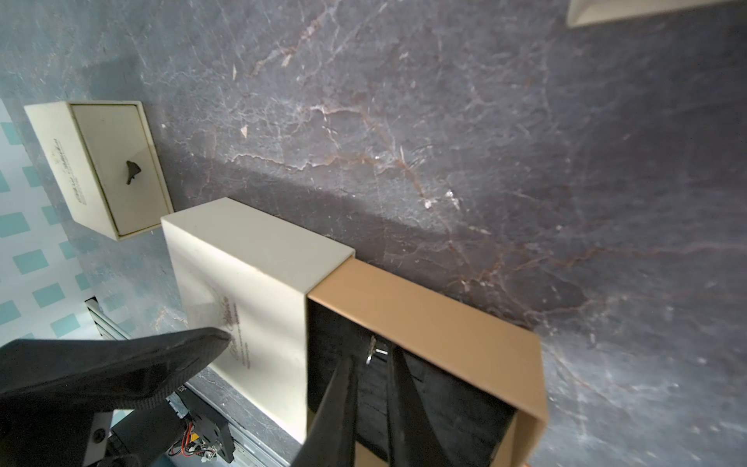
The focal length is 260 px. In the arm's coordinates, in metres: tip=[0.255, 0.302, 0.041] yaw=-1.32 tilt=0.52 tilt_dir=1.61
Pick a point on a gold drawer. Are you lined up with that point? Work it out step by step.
Gold drawer: pixel (424, 319)
Where the gripper would land: (403, 320)
Offset right in the picture ≈ 0.015 m
Offset up in the picture ≈ 0.021 m
Picture right, in the arm's axes = (cos(yaw), sin(yaw)) = (cos(-1.32), sin(-1.32)) = (0.248, -0.969)
Picture up, in the arm's axes = (-sin(yaw), cos(yaw)) = (0.969, 0.248)
Move = offset right × picture right + offset up × picture up = 0.015 × (0.248, -0.969) + 0.021 × (0.969, 0.248) = (0.024, -0.009) m
Target = tip + move = (0.255, 0.302) + (0.024, -0.009) = (0.279, 0.293) m
Distance to move = √(0.024² + (-0.009)²) = 0.026 m
Lined up (within 0.02 m)? 0.026 ≥ 0.02, so no
